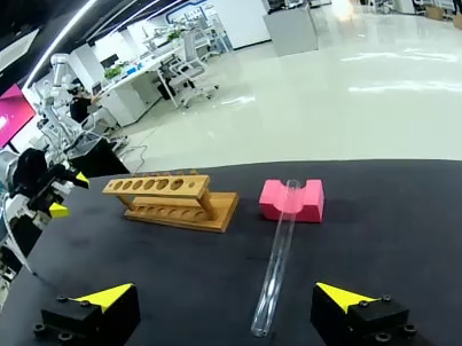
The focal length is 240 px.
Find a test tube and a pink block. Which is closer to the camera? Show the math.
Test tube: at (286, 225), depth ≈ 32.2 cm
Pink block: at (308, 199), depth ≈ 29.1 cm
Comparison: 29.1 < 32.2
Closer to the camera: pink block
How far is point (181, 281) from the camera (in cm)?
32.4
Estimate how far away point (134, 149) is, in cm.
281.5
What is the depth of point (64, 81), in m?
2.06
